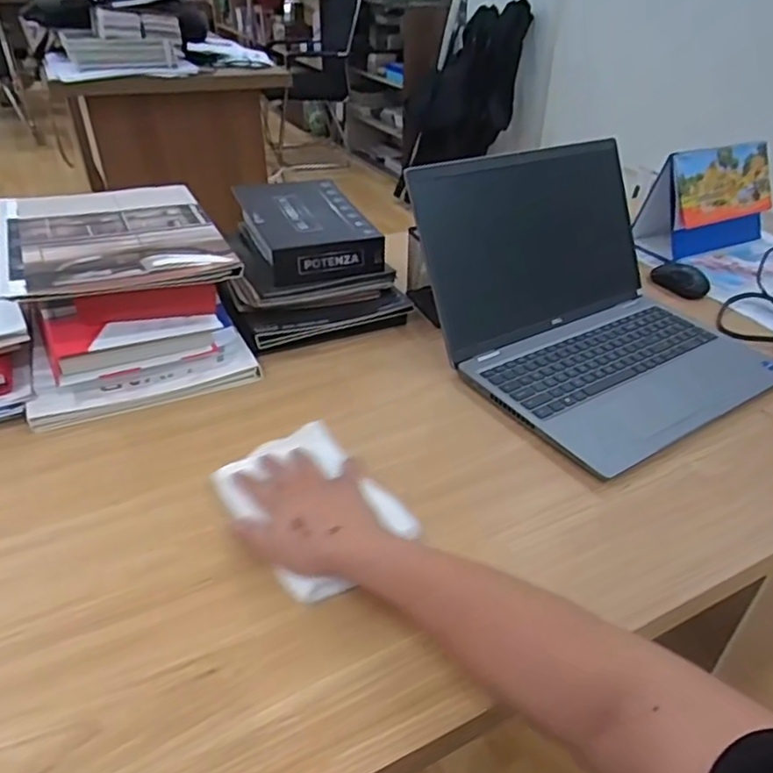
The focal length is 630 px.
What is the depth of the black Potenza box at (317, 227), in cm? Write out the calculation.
Opposite edges: (249, 236), (384, 237)
True span ~ 18.3 cm
Apparent span = sqrt((384 - 249)**2 + (237 - 236)**2) = 135 px
Depth = focal length * true span / apparent span = 630 * 18.3 / 135 = 85.4 cm
